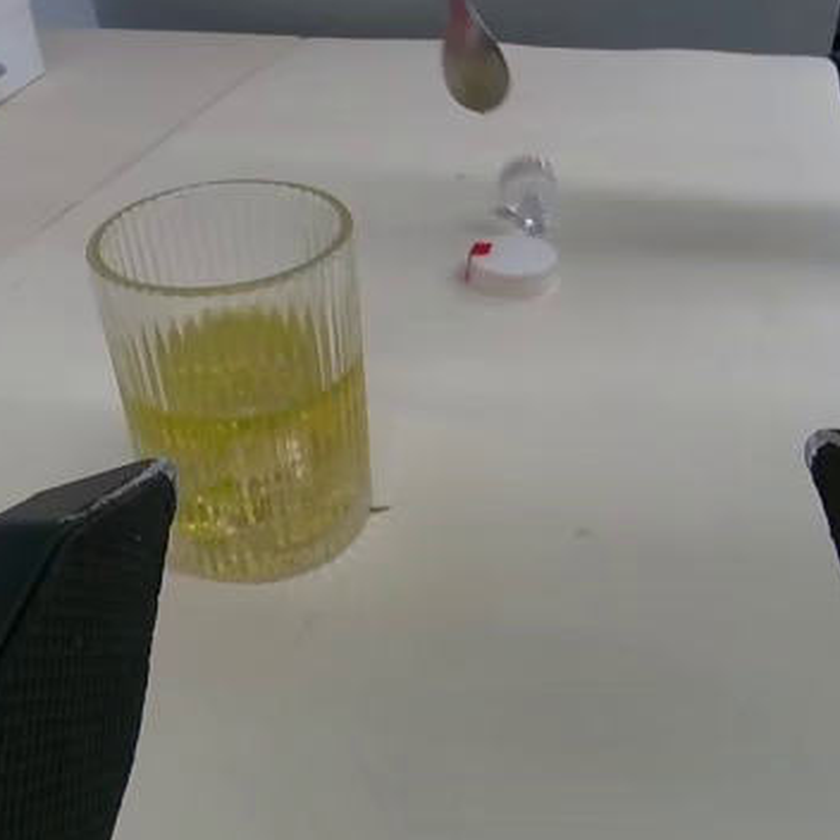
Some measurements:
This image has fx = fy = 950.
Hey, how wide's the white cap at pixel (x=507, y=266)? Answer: roughly 0.037 m
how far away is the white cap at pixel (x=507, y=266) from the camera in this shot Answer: roughly 0.400 m
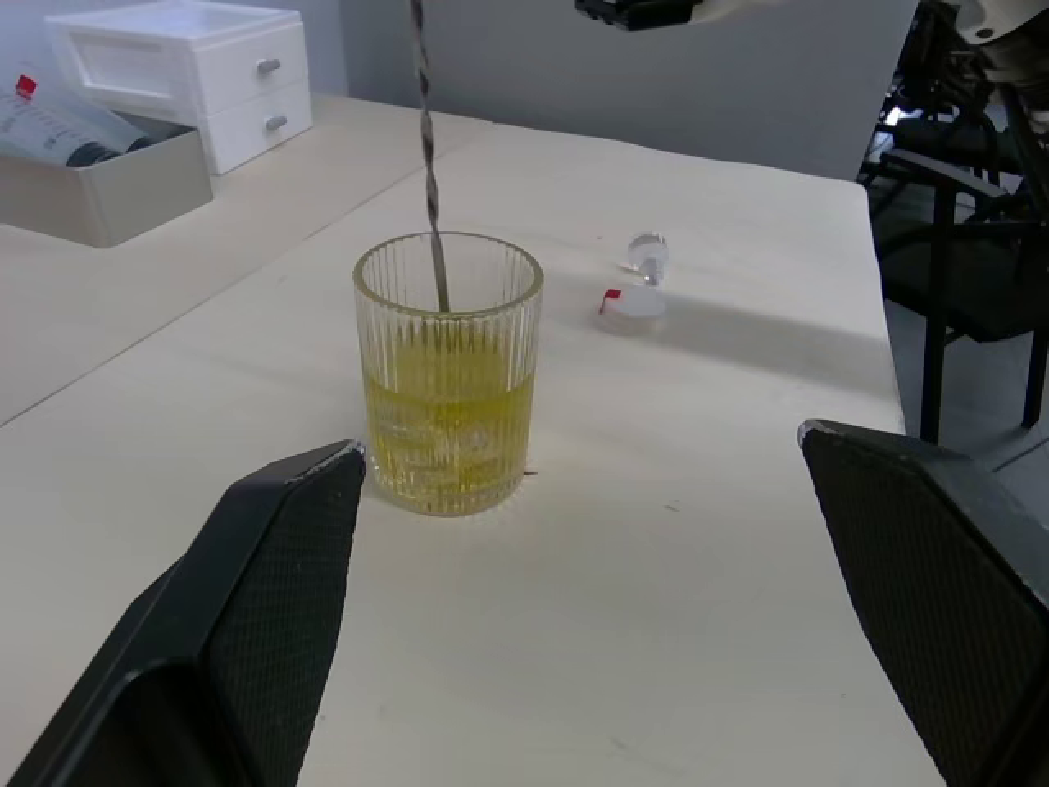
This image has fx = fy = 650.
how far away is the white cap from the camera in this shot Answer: roughly 0.393 m
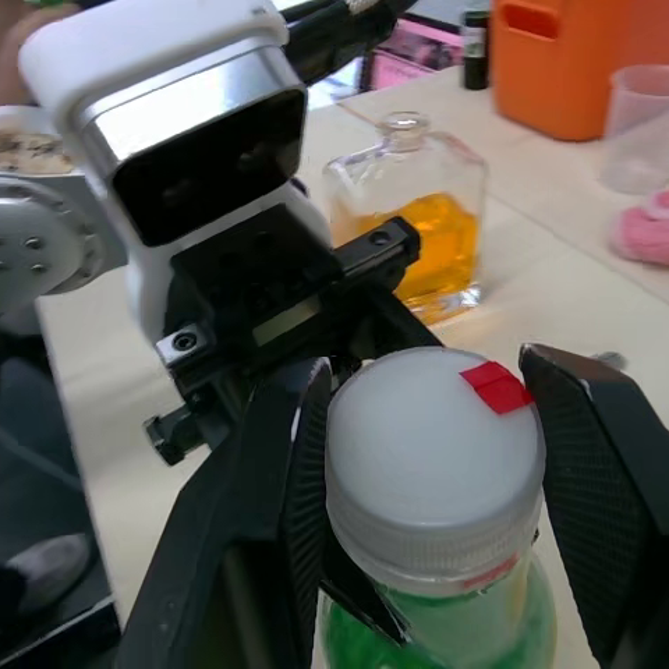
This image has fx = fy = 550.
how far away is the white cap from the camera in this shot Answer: roughly 0.080 m
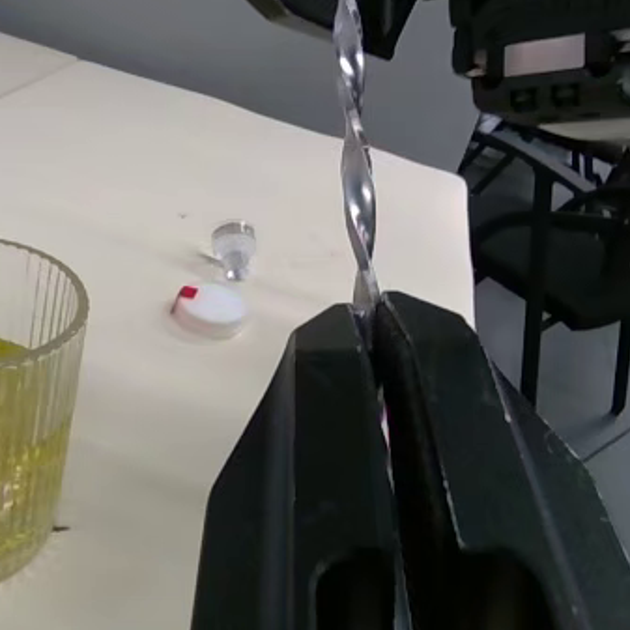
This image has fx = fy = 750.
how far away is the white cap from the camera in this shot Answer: roughly 0.395 m
